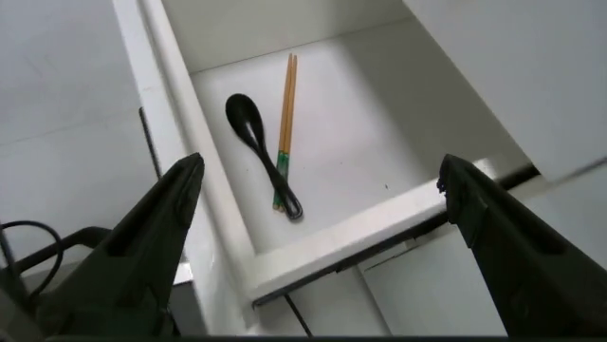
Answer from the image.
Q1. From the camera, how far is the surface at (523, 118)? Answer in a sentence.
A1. The surface at (523, 118) is at a depth of 19.6 cm.

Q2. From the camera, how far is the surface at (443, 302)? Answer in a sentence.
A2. The surface at (443, 302) is at a depth of 35.3 cm.

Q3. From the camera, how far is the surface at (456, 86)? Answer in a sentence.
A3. The surface at (456, 86) is at a depth of 44.2 cm.

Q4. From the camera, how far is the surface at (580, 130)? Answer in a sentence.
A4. The surface at (580, 130) is at a depth of 16.8 cm.

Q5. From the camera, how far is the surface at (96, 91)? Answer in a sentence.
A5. The surface at (96, 91) is at a depth of 82.9 cm.

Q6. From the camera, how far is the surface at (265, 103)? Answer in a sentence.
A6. The surface at (265, 103) is at a depth of 41.4 cm.

